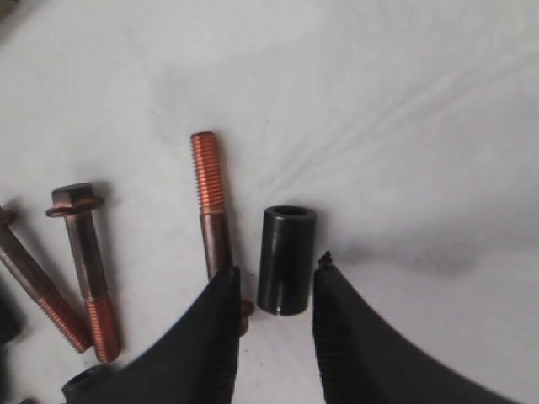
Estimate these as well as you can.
1. How much distance separates the camera from the copper-coloured bolt?
Approximately 5.9 in
2. Ignore everything else; how wide is the black sleeve?
Approximately 0.7 in
3. how big is the black sleeve lengthwise
Approximately 1.5 in
